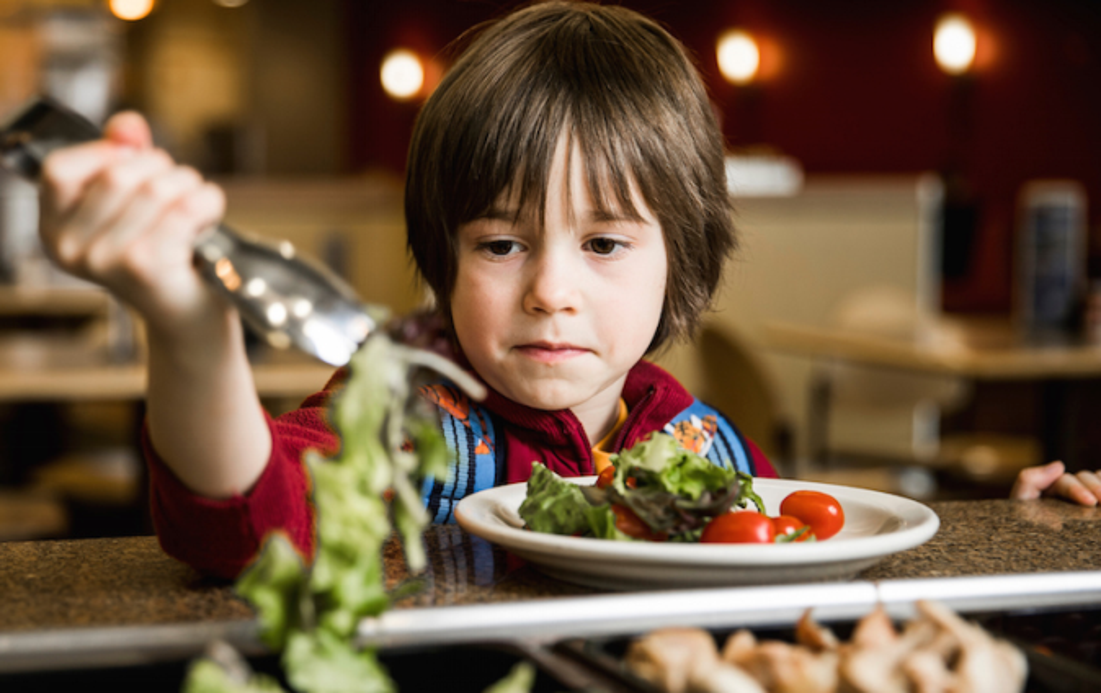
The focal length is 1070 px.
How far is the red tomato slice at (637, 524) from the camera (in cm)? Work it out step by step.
Edges: (612, 504), (663, 541)
Physical size ≈ 4.6 cm
Apparent size = √((663 − 612)² + (541 − 504)²) = 63 px
Distance = focal length × physical size / apparent size = 1070 × 4.6 / 63 = 78.1 cm
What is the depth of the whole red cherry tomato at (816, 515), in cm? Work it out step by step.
Edges: (788, 494), (841, 529)
Physical size ≈ 5.1 cm
Apparent size = √((841 − 788)² + (529 − 494)²) = 64 px
Distance = focal length × physical size / apparent size = 1070 × 5.1 / 64 = 85.3 cm
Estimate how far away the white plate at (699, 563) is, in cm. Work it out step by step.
Edges: (467, 529), (940, 526)
Physical size ≈ 31.5 cm
Apparent size = √((940 − 467)² + (529 − 526)²) = 473 px
Distance = focal length × physical size / apparent size = 1070 × 31.5 / 473 = 71.3 cm
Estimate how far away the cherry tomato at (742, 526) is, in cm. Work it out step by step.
Edges: (704, 527), (775, 527)
Physical size ≈ 5.0 cm
Apparent size = 775 − 704 = 71 px
Distance = focal length × physical size / apparent size = 1070 × 5.0 / 71 = 75.4 cm
